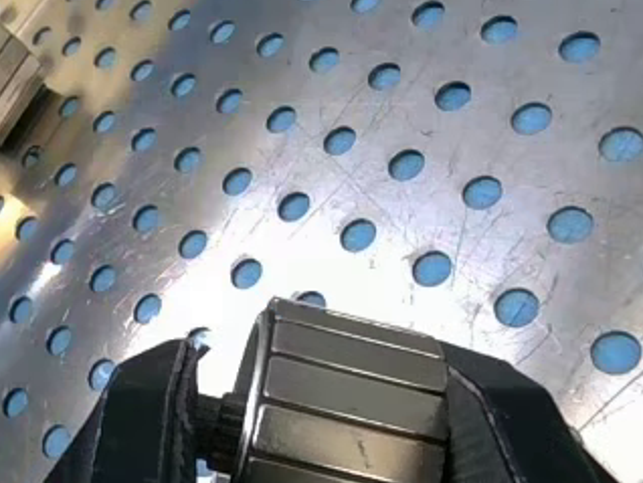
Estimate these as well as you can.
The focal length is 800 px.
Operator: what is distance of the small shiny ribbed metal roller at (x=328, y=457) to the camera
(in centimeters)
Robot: 8.6 centimeters
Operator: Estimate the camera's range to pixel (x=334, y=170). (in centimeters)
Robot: 14.9 centimeters
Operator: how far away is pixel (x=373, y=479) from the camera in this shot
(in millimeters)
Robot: 86 millimeters
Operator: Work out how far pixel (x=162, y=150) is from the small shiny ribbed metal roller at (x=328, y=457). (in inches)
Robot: 3.9 inches
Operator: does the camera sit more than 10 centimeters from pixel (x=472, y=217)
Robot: Yes
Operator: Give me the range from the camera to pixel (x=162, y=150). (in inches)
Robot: 6.7 inches
